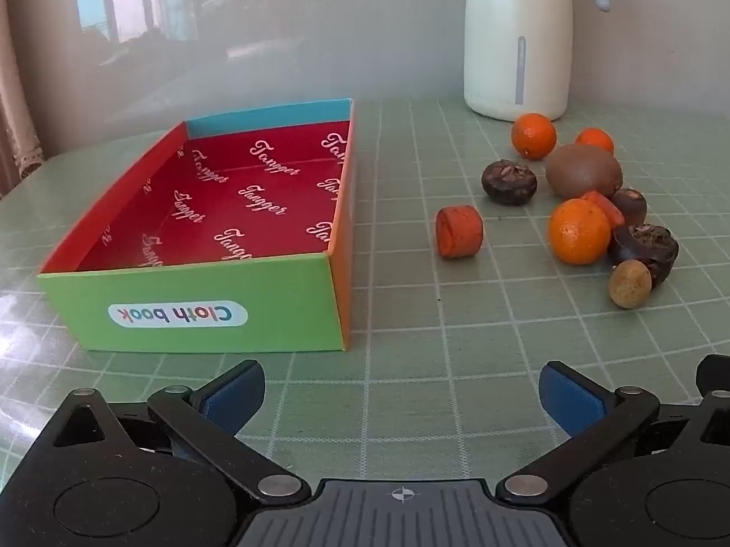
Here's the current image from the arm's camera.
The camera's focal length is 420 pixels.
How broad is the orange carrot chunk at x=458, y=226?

2.9 centimetres.

